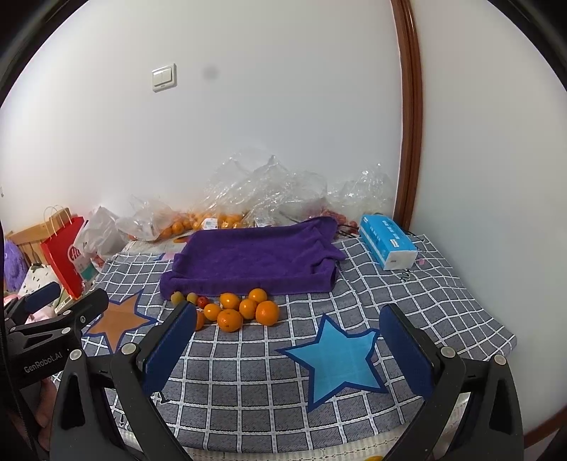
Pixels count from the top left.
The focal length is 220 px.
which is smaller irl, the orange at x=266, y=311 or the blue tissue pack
The orange
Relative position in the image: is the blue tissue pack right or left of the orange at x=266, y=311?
Right
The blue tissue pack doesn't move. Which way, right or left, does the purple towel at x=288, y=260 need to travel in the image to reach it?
Right
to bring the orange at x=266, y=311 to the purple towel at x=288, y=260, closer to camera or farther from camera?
Farther
